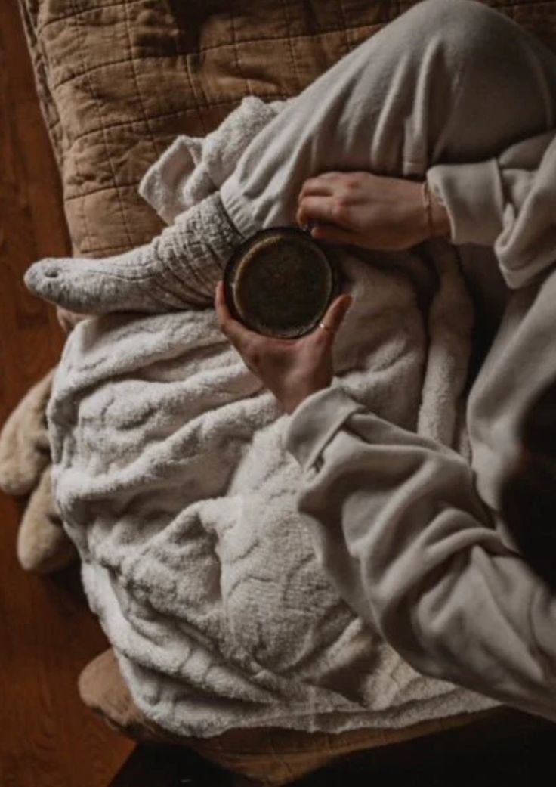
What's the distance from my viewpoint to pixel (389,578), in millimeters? Around 1298 mm.
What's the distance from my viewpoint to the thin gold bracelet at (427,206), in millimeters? Around 1403 mm.
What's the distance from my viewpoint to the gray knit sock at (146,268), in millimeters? Around 1507 mm.
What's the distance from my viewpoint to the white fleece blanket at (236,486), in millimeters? Around 1498 mm.
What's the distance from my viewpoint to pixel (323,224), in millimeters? Around 1431 mm.
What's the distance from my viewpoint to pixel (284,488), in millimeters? Around 1435 mm.
